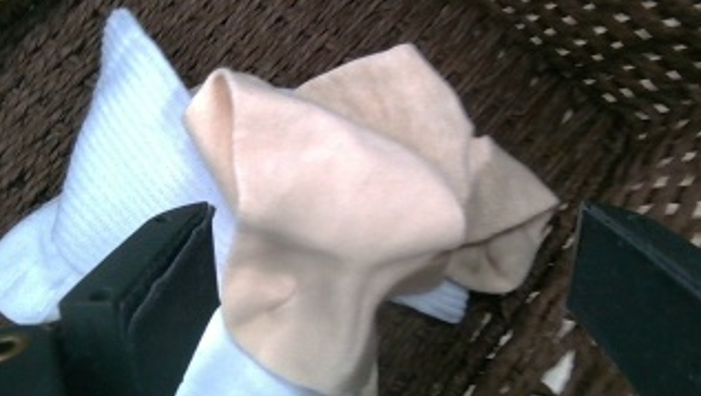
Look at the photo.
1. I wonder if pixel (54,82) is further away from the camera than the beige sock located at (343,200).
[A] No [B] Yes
B
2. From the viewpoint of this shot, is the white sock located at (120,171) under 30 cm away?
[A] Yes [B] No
A
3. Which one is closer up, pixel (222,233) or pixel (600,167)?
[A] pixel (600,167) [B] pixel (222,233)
B
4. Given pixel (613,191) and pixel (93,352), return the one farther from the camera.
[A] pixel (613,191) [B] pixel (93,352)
A
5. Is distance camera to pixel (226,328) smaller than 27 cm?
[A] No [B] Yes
B
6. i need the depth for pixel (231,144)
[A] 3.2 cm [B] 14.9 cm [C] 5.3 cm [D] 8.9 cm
B
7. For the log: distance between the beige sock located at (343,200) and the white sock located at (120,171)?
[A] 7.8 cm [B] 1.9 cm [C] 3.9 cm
A
